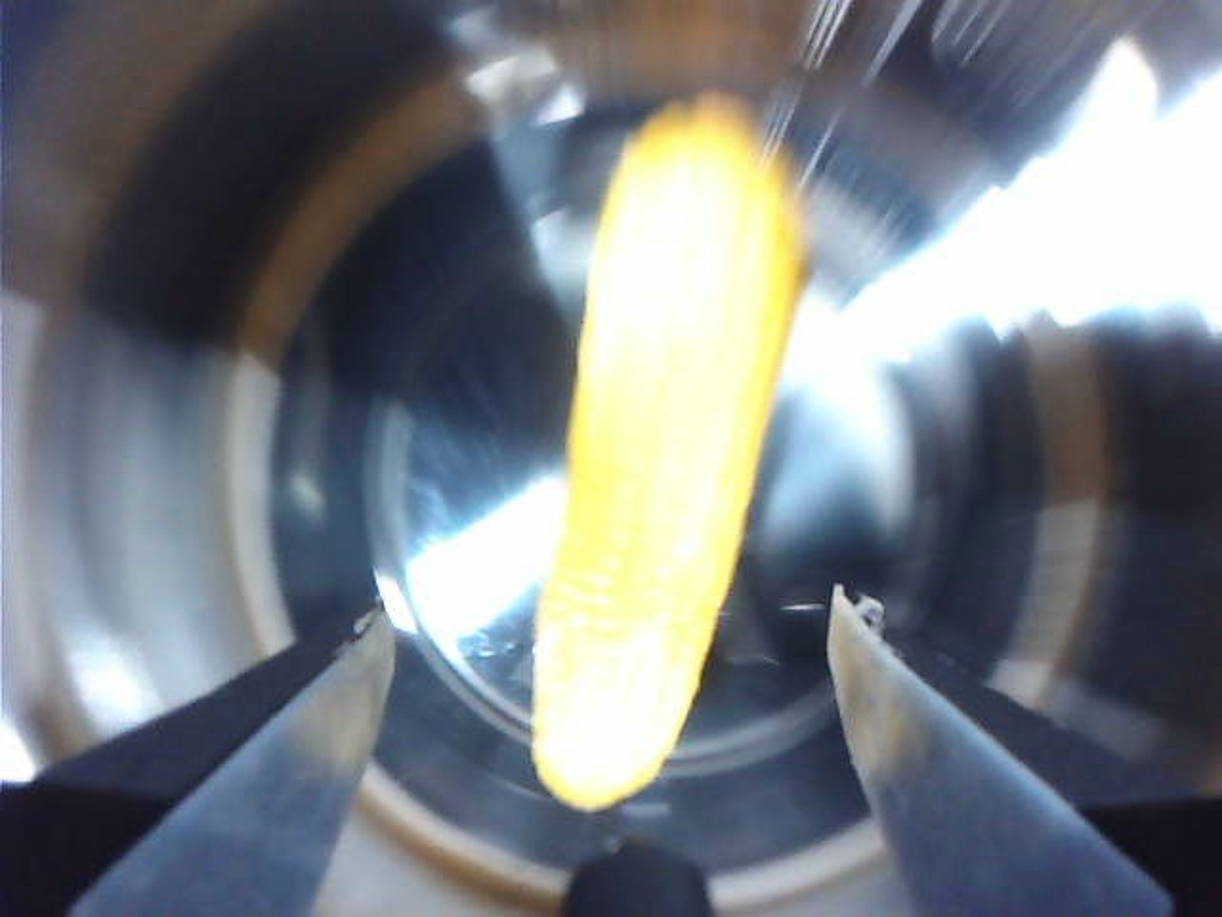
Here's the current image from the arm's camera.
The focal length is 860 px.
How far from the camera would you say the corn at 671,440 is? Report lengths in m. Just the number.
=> 0.163
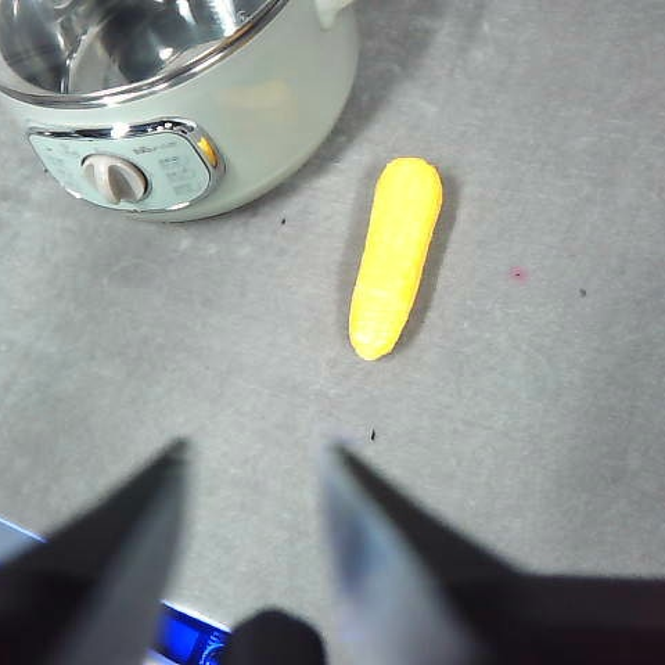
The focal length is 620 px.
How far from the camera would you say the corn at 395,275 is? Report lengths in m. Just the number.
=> 0.369
